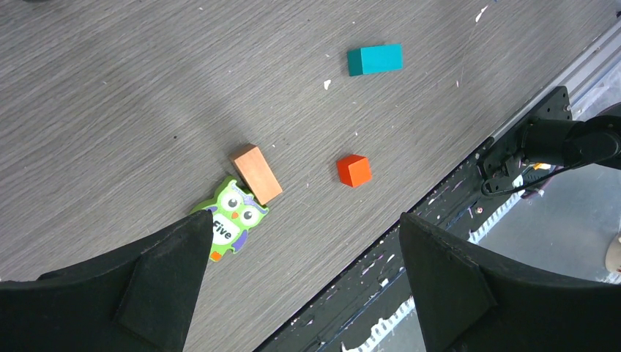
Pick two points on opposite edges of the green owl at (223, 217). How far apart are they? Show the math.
True size ~ 5.1 cm
Edges: (206, 200), (245, 239)
Size in pixels = sqrt((245 - 206)**2 + (239 - 200)**2) = 55 px
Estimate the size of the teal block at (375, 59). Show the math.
True size ~ 5.6 cm
Edges: (348, 63), (402, 56)
Size in pixels = sqrt((402 - 348)**2 + (63 - 56)**2) = 54 px
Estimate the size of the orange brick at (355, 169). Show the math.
True size ~ 3.3 cm
Edges: (339, 174), (369, 166)
Size in pixels = sqrt((369 - 339)**2 + (174 - 166)**2) = 31 px
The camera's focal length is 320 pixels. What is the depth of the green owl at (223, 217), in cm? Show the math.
Distance from the camera = focal length * true size / size in pixels = 320 * 5.1 / 55 = 29.7 cm
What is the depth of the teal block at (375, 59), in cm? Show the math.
Distance from the camera = focal length * true size / size in pixels = 320 * 5.6 / 54 = 33.2 cm
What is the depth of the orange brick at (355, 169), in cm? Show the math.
Distance from the camera = focal length * true size / size in pixels = 320 * 3.3 / 31 = 34.1 cm
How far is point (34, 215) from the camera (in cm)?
23.9
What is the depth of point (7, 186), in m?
0.229
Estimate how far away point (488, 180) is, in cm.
44.4
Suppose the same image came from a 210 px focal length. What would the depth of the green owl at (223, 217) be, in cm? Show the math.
Distance from the camera = focal length * true size / size in pixels = 210 * 5.1 / 55 = 19.5 cm
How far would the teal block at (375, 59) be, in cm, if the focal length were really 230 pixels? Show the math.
Distance from the camera = focal length * true size / size in pixels = 230 * 5.6 / 54 = 23.9 cm
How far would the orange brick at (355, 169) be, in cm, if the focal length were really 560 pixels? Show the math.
Distance from the camera = focal length * true size / size in pixels = 560 * 3.3 / 31 = 59.6 cm
